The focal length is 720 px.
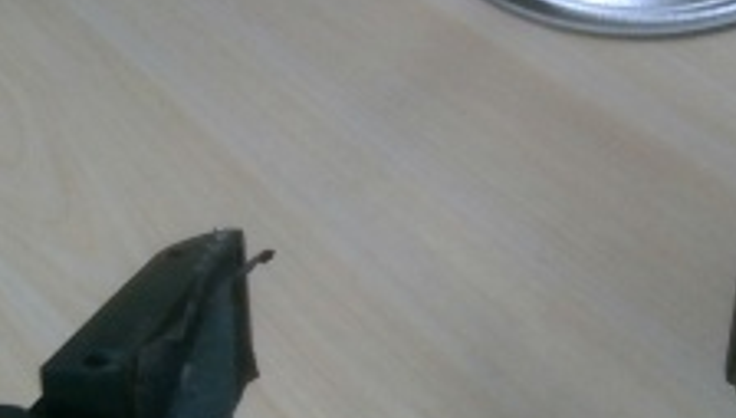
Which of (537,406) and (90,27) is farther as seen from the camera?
(90,27)

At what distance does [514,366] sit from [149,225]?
0.110m

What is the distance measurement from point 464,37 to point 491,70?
17mm

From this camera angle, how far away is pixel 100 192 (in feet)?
0.718

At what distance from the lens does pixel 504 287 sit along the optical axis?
0.580 feet

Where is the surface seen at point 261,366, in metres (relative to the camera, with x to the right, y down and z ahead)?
(-0.026, 0.039, 0.179)

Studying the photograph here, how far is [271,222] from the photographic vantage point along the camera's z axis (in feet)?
0.660

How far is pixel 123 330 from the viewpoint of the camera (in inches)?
2.87

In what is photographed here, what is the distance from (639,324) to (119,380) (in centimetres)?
13.2

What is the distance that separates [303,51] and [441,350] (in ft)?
0.365

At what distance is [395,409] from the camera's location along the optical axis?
16.6 centimetres

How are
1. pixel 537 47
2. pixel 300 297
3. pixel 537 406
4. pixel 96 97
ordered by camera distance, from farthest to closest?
pixel 96 97 → pixel 537 47 → pixel 300 297 → pixel 537 406

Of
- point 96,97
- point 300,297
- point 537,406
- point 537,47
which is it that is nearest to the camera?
point 537,406

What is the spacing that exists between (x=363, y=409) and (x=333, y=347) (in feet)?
0.058

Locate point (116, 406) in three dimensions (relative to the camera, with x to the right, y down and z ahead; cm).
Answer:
(-2.3, 1.8, 6.6)

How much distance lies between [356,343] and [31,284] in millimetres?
96

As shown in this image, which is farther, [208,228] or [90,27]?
[90,27]

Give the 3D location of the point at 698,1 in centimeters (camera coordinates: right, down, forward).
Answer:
(10.0, -6.2, 20.8)

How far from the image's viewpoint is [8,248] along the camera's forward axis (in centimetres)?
21.4

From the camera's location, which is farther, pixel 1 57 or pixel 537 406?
pixel 1 57

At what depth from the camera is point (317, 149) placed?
211mm

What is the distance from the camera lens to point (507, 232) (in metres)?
0.185

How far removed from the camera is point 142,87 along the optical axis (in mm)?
238
